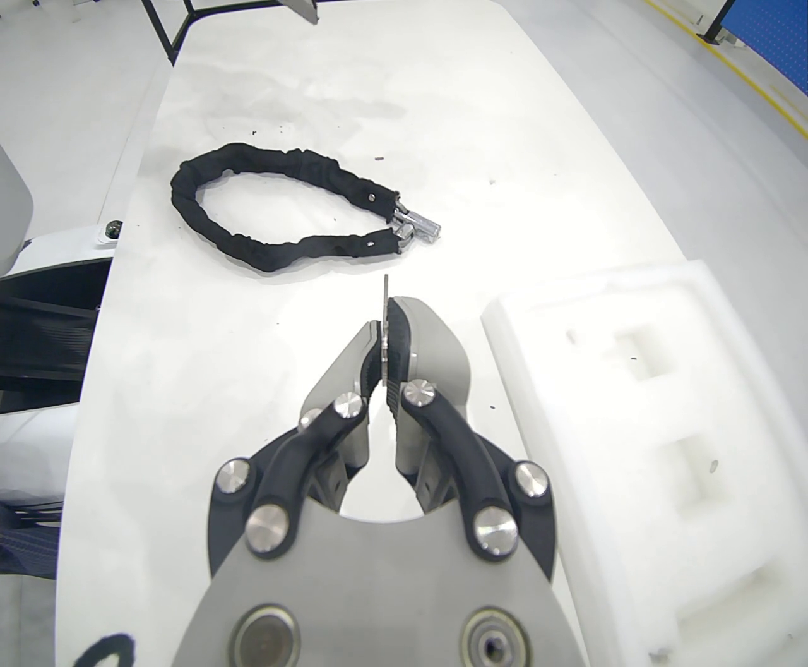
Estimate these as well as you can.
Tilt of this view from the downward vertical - 22°
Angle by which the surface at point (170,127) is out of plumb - 90°
